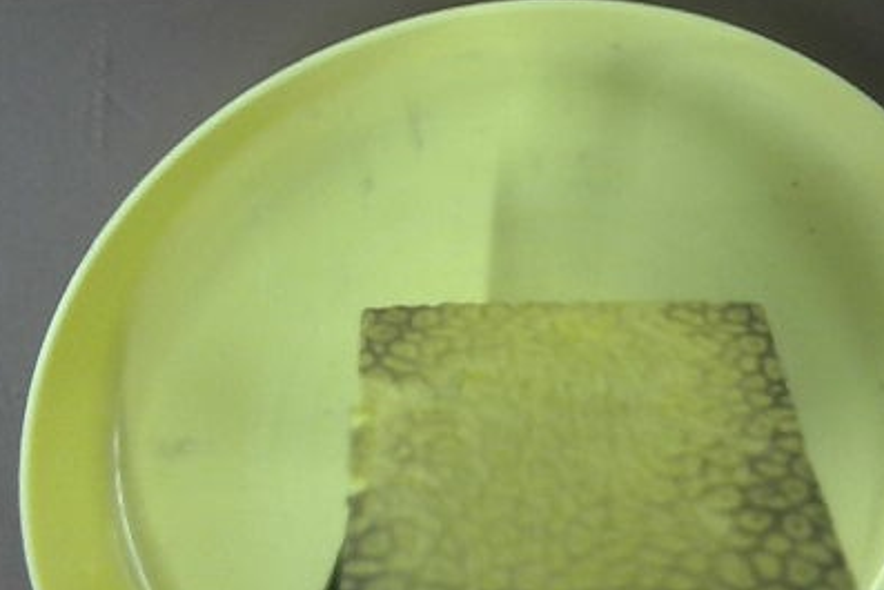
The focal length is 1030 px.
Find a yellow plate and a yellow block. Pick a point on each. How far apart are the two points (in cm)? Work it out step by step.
Yellow plate: pixel (506, 119), depth ≈ 18.6 cm
Yellow block: pixel (584, 488), depth ≈ 12.8 cm
Gap across the image ≈ 4.9 cm
Depth gap = 18.6 - 12.8 = 5.8 cm
Total distance = √(gap across the image² + depth gap²) = √(4.9² + 5.8²) = 7.6 cm
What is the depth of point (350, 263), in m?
0.191
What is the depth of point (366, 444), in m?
0.134
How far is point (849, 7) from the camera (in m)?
0.192
